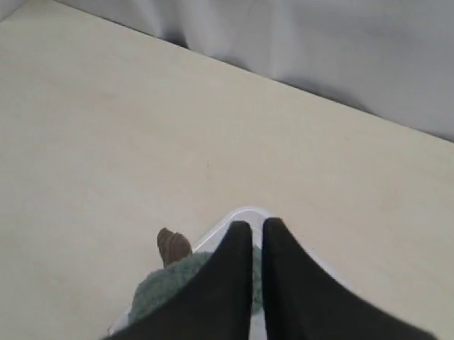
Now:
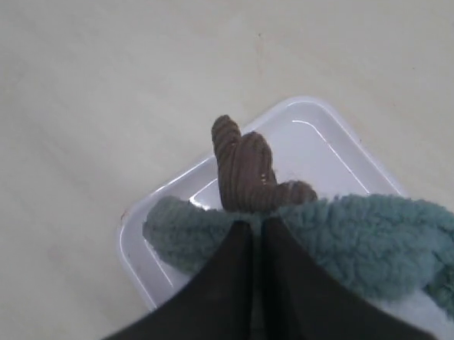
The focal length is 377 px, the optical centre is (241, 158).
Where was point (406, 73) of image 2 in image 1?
[315, 173]
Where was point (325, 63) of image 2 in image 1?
[257, 175]
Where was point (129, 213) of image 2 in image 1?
[117, 314]
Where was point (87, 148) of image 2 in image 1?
[82, 267]
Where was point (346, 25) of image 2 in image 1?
[268, 146]
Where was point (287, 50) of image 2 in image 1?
[228, 169]
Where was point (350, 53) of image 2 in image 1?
[274, 165]
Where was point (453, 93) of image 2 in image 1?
[352, 183]
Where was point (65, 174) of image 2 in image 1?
[65, 290]
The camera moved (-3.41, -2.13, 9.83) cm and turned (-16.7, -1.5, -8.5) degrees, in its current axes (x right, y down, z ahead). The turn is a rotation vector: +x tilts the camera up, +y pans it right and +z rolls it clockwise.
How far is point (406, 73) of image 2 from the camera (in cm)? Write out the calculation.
In image 1: (315, 173)
Lens distortion: small
Without the rotation = (315, 173) rotated by (16.7, 1.5, 8.5) degrees = (333, 73)
Disparity in x = 333 - 406 = -73 px
Pixels from centre = 333 - 241 = 92 px
Depth = (focal length · move right - pixels from centre · move ahead) / disparity = (377 · (-3.41) - 92 · 9.83) / (-73) = (-1285.57 - 904.36) / (-73) = -2189.93 / (-73) = 30.0 cm
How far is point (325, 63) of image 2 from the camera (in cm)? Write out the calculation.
In image 1: (257, 175)
Lens distortion: small
Without the rotation = (257, 175) rotated by (16.7, 1.5, 8.5) degrees = (273, 67)
Disparity in x = 273 - 325 = -52 px
Pixels from centre = 273 - 241 = 32 px
Depth = (focal length · move right - pixels from centre · move ahead) / disparity = (377 · (-3.41) - 32 · 9.83) / (-52) = (-1285.57 - 314.56) / (-52) = -1600.13 / (-52) = 30.8 cm
